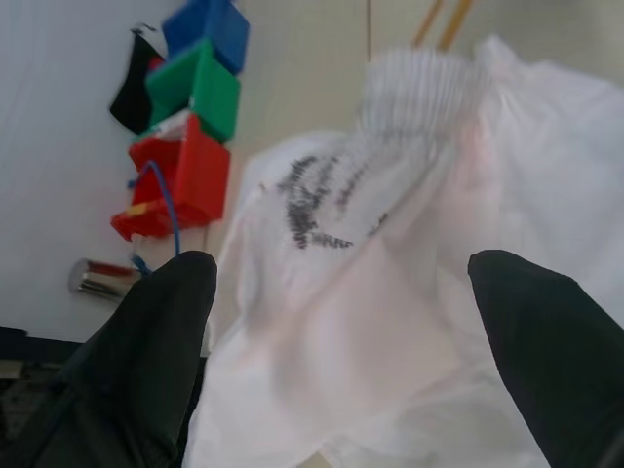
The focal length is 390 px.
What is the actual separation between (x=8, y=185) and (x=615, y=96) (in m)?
0.634

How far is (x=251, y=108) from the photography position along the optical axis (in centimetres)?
53.8

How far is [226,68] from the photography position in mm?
569

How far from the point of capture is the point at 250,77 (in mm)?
566

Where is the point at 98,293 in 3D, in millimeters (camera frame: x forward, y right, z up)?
(509, -284, -79)

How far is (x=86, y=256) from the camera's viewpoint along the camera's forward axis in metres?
0.539

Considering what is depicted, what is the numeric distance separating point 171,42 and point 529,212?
0.647 metres

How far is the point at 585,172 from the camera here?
9.70 inches

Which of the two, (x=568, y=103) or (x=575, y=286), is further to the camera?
(x=568, y=103)

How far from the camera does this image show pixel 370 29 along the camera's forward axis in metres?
0.442

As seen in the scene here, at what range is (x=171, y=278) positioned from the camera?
3.11 inches

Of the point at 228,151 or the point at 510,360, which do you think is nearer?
the point at 510,360

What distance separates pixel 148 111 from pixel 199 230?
0.253 meters

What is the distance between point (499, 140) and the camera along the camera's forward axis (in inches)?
10.66

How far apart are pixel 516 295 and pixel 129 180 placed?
0.624 meters

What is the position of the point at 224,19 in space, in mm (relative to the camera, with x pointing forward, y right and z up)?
(557, -127, 317)

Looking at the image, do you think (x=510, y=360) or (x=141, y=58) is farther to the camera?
(x=141, y=58)

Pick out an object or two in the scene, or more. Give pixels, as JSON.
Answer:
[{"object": "gathered waistband", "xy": [410, 97]}]
